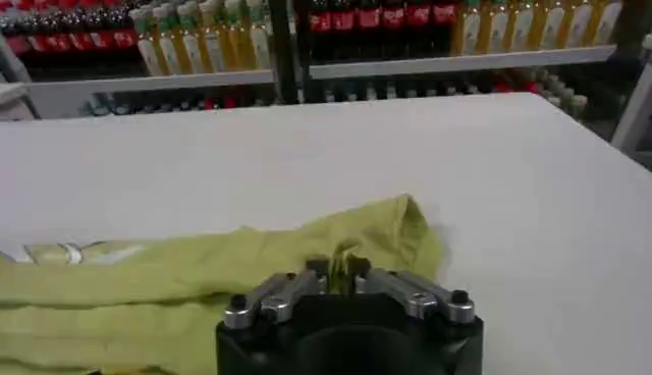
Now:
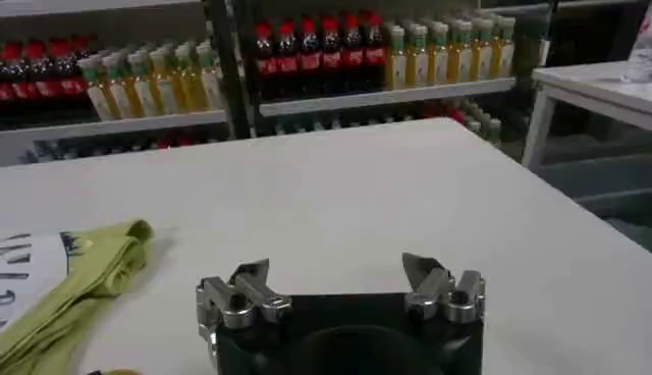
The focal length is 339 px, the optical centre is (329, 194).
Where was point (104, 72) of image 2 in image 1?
[154, 24]
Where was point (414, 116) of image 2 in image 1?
[479, 87]
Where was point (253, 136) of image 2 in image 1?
[300, 100]
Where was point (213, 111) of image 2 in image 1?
[261, 71]
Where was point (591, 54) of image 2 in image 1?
out of view
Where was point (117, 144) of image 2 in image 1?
[166, 100]
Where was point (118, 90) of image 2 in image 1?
[167, 43]
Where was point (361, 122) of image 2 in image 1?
[419, 91]
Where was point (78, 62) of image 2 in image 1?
[130, 13]
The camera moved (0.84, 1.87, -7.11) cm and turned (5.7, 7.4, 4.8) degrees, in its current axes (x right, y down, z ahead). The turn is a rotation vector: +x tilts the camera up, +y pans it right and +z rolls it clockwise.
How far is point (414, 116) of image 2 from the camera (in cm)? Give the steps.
Match in image 1: (479, 87)
Lens distortion: small
Corrected for the turn = (479, 87) rotated by (-5.7, -7.4, -4.8) degrees = (419, 117)
Parallax in x = 419 - 414 = 5 px, too small to triangulate
Depth ≈ 134.2 cm
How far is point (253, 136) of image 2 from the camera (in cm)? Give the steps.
Match in image 1: (300, 100)
Lens distortion: small
Corrected for the turn = (300, 100) rotated by (-5.7, -7.4, -4.8) degrees = (250, 138)
Parallax in x = 250 - 253 = -3 px, too small to triangulate
Depth ≈ 110.4 cm
